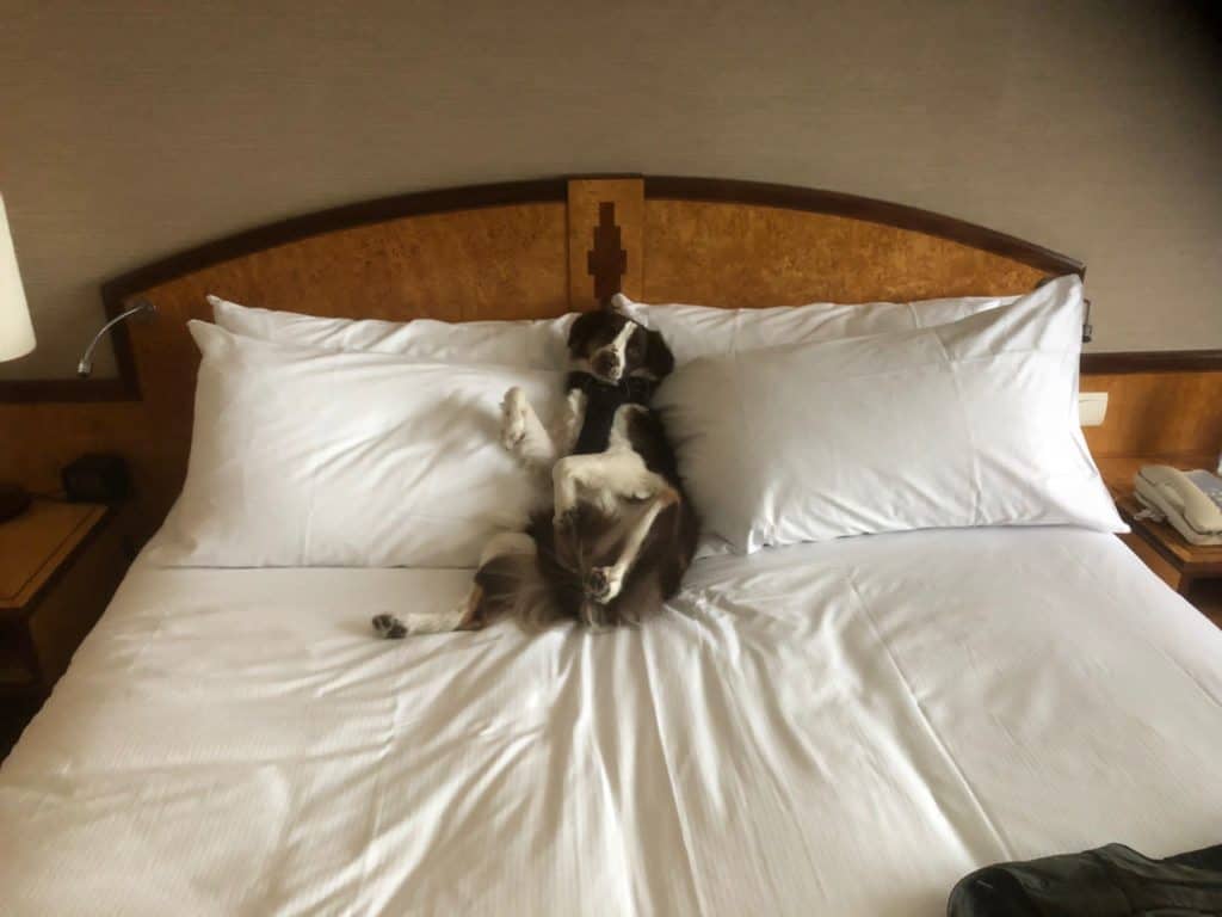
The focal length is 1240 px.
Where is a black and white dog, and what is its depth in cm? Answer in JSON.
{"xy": [594, 498], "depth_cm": 221.9}
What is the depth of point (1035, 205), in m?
2.589
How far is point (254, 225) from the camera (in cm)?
250.3
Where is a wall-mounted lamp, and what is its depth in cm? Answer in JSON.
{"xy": [106, 327], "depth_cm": 245.6}
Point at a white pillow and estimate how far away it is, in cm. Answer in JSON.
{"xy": [894, 430], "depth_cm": 221.6}
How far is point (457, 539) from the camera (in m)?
2.230
